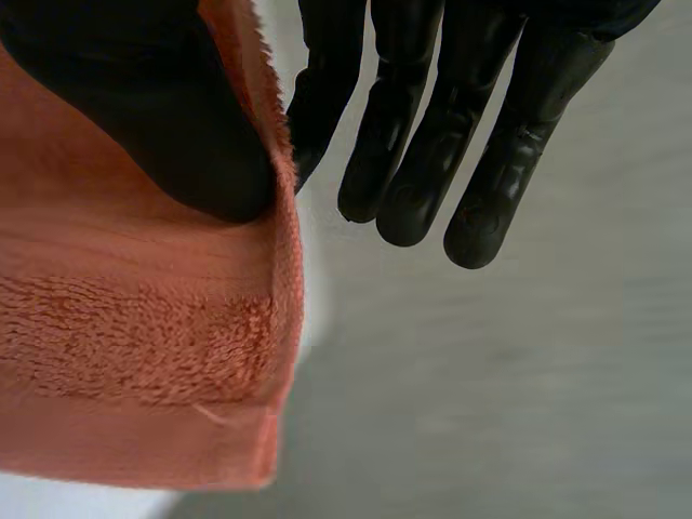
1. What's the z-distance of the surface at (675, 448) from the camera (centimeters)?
That's 55.4 cm.
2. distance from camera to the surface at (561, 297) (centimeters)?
It's 55.5 cm away.
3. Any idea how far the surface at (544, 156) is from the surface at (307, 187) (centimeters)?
I get 32.3 cm.
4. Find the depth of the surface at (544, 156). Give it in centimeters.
That's 51.7 cm.
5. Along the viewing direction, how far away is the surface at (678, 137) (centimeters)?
I'd say 46.7 cm.
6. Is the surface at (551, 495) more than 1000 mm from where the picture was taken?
Nope
